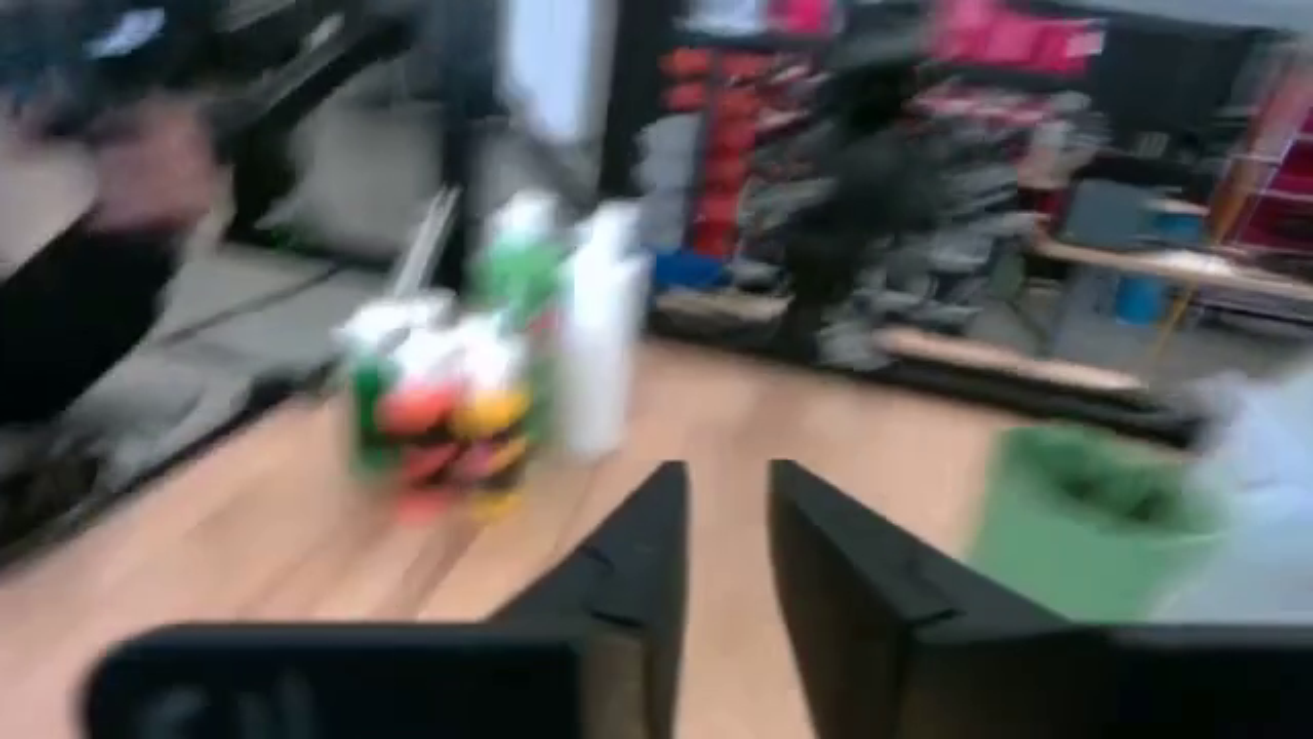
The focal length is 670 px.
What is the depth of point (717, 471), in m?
0.470
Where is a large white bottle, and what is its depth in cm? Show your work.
Pixel: (604, 304)
Edge pixels: (562, 325), (639, 333)
Apparent size = √((639 - 562)² + (333 - 325)²) = 77 px
Physical size ≈ 5.0 cm
Depth = focal length × physical size / apparent size = 670 × 5.0 / 77 = 43.5 cm
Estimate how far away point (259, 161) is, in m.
0.688
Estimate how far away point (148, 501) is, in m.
0.362
